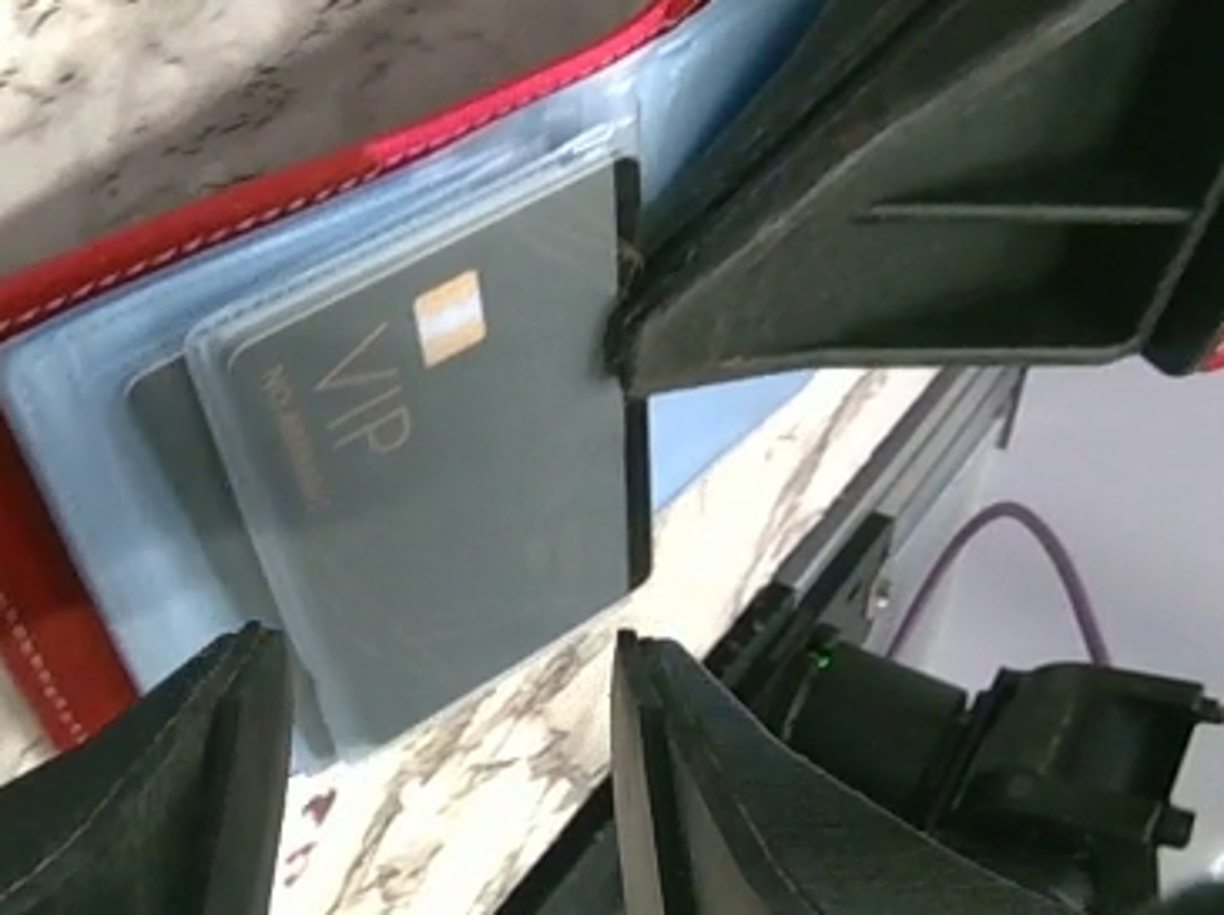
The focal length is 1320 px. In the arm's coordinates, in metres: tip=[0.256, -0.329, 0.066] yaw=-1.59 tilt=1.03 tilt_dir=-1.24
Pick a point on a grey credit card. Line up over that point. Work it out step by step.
Grey credit card: at (434, 440)
Where the gripper would land: (261, 586)
Gap right in the image ≈ 0.021 m
Gap up in the image ≈ 0.013 m
Image right, in the arm's axes = (cos(yaw), sin(yaw)) = (cos(-1.59), sin(-1.59)) = (-0.019, -1.000)
Image up, in the arm's axes = (-sin(yaw), cos(yaw)) = (1.000, -0.019)
Move = gap right × image right + gap up × image up = 0.021 × (-0.019, -1.000) + 0.013 × (1.000, -0.019) = (0.013, -0.021) m
New position = tip + move = (0.256, -0.329) + (0.013, -0.021) = (0.269, -0.350) m
Length of the move = √(0.013² + (-0.021)²) = 0.025 m
Lined up already (within 0.02 m)? 0.025 ≥ 0.02, so no
